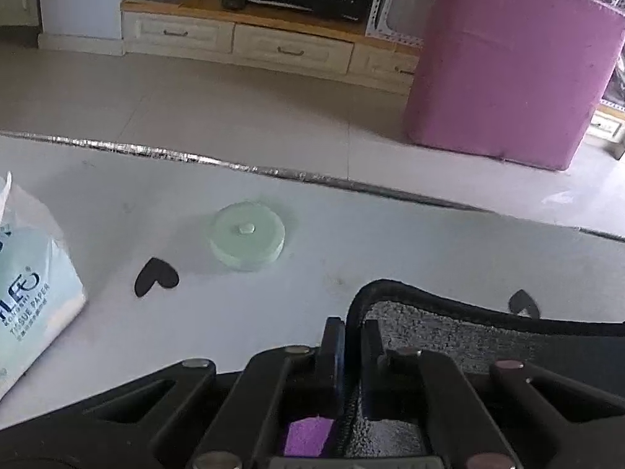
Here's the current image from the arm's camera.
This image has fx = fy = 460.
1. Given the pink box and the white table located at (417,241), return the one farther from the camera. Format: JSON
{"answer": "pink box"}
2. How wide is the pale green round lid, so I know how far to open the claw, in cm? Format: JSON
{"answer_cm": 5.3}
